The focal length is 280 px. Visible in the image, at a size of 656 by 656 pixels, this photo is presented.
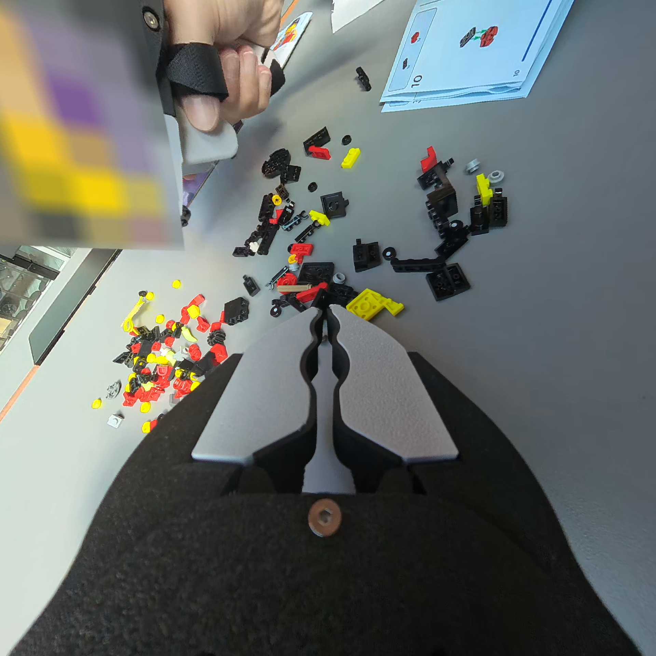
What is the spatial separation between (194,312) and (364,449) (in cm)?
21.1

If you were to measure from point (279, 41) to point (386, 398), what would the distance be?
498 millimetres

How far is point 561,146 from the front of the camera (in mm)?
142

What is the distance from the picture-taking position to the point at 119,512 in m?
0.053

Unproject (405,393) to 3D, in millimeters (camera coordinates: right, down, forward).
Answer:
(22, 19, 80)

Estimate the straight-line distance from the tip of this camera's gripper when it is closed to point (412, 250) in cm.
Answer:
6.4

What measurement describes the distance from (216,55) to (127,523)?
228 mm

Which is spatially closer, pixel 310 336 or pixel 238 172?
pixel 310 336

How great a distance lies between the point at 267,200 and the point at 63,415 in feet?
0.979

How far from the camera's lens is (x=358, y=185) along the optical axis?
203 mm

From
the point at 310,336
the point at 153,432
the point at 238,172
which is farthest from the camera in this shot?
the point at 238,172

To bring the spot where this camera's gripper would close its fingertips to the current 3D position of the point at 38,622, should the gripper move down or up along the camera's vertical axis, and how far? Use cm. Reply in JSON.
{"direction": "down", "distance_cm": 5.4}

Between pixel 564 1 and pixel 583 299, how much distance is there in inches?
7.02

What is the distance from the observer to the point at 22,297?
121.74 inches

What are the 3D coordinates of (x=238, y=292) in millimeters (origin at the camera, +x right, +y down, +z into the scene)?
(-72, -28, 221)

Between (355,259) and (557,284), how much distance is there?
0.328 feet

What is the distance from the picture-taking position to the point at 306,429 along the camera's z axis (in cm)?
6.9

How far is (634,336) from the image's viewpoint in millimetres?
102

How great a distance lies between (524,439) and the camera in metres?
0.106

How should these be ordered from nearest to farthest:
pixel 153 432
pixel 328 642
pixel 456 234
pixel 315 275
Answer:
pixel 328 642 → pixel 153 432 → pixel 456 234 → pixel 315 275

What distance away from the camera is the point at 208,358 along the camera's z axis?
0.201 m

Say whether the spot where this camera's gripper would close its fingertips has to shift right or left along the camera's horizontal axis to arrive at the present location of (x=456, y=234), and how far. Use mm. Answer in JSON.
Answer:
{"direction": "right", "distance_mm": 69}

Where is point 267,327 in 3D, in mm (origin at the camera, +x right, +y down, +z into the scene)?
(-42, 0, 193)

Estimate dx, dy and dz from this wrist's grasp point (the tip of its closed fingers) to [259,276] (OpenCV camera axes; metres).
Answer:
(-0.054, -0.031, 0.074)

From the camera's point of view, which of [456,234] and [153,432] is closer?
[153,432]

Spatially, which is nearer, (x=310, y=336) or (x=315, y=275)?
(x=310, y=336)

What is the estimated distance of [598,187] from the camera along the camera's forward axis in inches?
4.99
